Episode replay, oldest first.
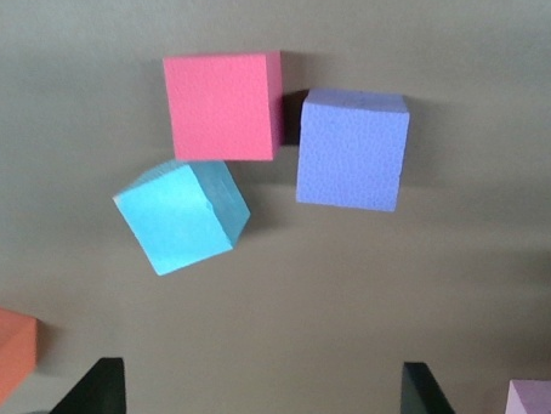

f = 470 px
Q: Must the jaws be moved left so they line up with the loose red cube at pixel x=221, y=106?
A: yes
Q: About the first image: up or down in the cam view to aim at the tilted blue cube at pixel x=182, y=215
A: up
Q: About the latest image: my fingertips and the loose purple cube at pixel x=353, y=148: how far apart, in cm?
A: 14.8 centimeters
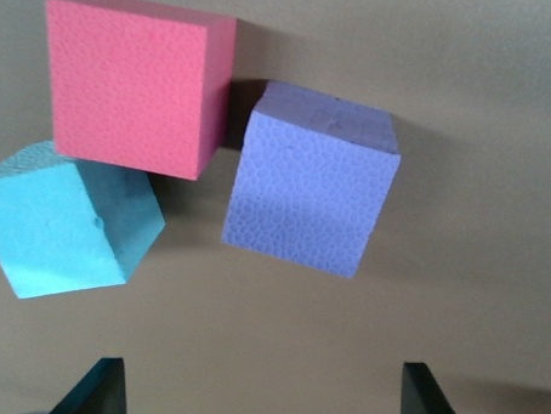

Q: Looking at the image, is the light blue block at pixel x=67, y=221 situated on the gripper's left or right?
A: left
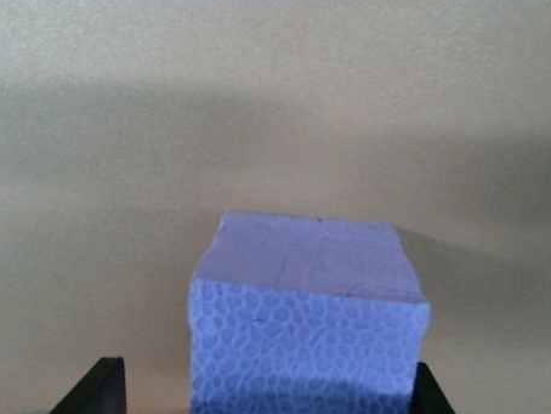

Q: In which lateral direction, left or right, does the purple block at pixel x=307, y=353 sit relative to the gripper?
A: right
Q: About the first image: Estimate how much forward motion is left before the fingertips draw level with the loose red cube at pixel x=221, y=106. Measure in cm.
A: 11.6 centimeters
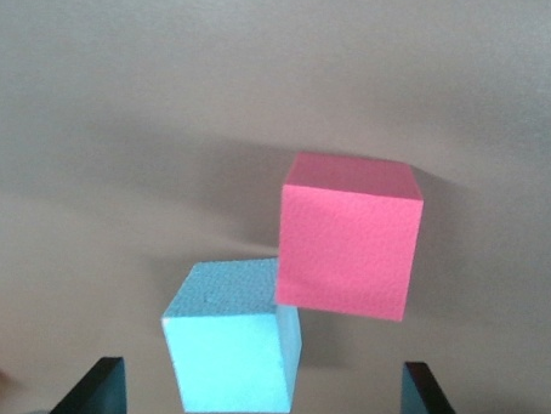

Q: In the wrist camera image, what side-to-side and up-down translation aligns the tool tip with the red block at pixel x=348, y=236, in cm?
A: 3.4 centimeters to the right, 4.6 centimeters up
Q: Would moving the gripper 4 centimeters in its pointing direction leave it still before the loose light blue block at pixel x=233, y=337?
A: yes
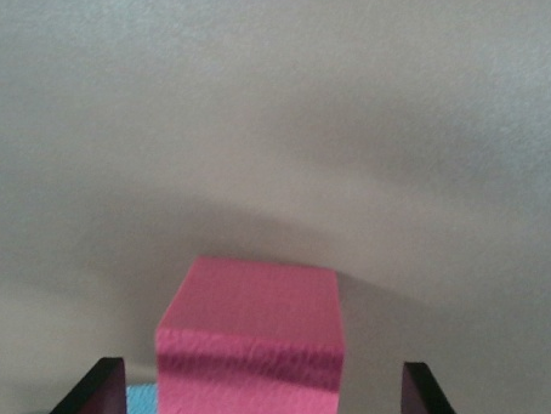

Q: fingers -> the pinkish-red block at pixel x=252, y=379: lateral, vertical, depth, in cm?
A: 0.3 centimeters to the left, 0.9 centimeters up, 1.4 centimeters back
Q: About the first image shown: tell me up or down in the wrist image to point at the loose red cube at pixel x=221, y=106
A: up
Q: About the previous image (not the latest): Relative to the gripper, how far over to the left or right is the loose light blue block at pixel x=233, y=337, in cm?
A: 2.0 centimeters to the left
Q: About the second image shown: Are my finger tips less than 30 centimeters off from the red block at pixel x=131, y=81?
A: yes
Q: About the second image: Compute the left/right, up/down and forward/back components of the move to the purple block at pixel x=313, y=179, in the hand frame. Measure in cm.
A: 1.8 centimeters to the right, 7.1 centimeters up, 2.7 centimeters forward
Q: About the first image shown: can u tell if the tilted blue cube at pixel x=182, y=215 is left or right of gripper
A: left
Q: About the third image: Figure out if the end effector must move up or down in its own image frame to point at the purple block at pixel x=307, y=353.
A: up
